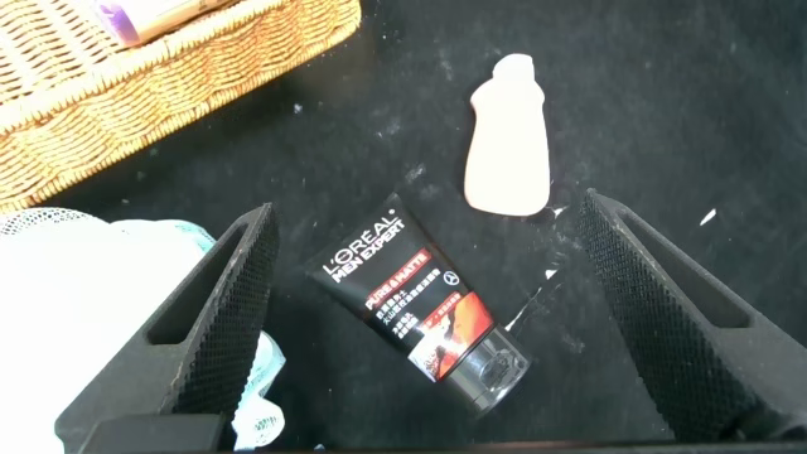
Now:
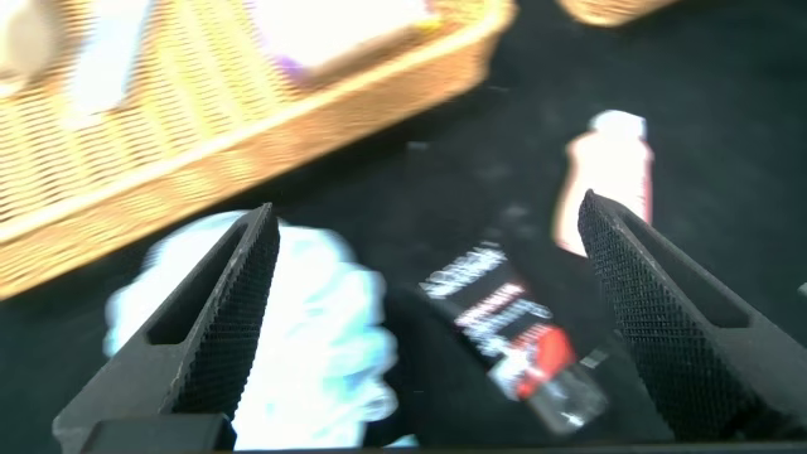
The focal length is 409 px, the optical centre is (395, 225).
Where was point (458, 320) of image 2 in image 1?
[369, 304]
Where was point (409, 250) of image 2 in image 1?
[301, 229]
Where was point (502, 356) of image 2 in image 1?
[420, 336]
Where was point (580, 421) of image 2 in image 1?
[504, 391]
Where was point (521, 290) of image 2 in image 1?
[432, 259]
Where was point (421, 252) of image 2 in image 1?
[316, 230]
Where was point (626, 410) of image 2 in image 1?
[548, 364]
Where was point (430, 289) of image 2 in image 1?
[335, 272]
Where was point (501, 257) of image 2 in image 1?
[410, 225]
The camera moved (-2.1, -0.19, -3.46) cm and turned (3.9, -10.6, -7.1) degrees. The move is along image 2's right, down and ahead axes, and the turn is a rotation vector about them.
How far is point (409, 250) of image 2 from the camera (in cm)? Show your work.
Match in image 1: (301, 229)
Lens distortion: small
Without the rotation = (301, 229) rotated by (-3.9, 10.6, 7.1) degrees = (377, 250)
Shift in x = 377 - 409 = -32 px
Pixels from centre = 377 - 395 = -18 px
Depth = (focal length * move right - pixels from centre * move ahead) / shift = (409 * (-2.1) - (-18) * (-3.46)) / (-32) = (-858.9 - 62.28) / (-32) = -921.18 / (-32) = 28.8 cm
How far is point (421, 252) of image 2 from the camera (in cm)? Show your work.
Match in image 1: (316, 230)
Lens distortion: small
Without the rotation = (316, 230) rotated by (-3.9, 10.6, 7.1) degrees = (391, 253)
Shift in x = 391 - 421 = -30 px
Pixels from centre = 391 - 395 = -4 px
Depth = (focal length * move right - pixels from centre * move ahead) / shift = (409 * (-2.1) - (-4) * (-3.46)) / (-30) = (-858.9 - 13.84) / (-30) = -872.74 / (-30) = 29.1 cm
